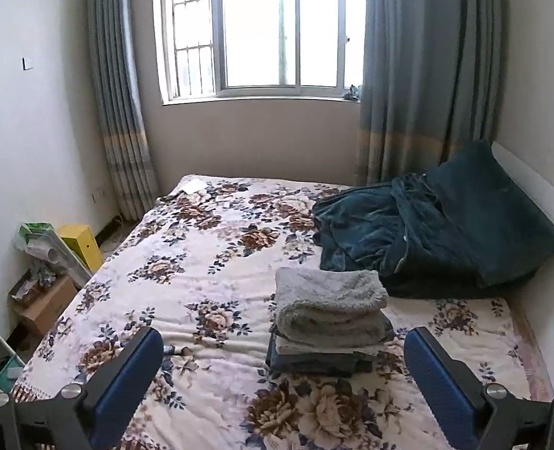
Query: What's the distance to the surface at (130, 222) from the camera position in meters? Digits only.
Result: 2.26
Query: When you look at this photo, can you tell me which of the two, the surface at (241, 318) or the surface at (296, 85), is positioned farther away from the camera that took it?
Result: surface at (296, 85)
Query: Guess how far the surface at (430, 49) is from the lens. I need it in meters. Digits only.
Result: 1.25
Query: Is the surface at (318, 142) or is the surface at (305, 213) the farther one from the camera?
Result: surface at (318, 142)
Query: What's the camera's distance to the surface at (360, 27) in meters? Digits only.
Result: 1.42
Query: Measure the surface at (305, 213) to the surface at (296, 85), straight line. I need it in meters. Digits only.
Result: 0.87
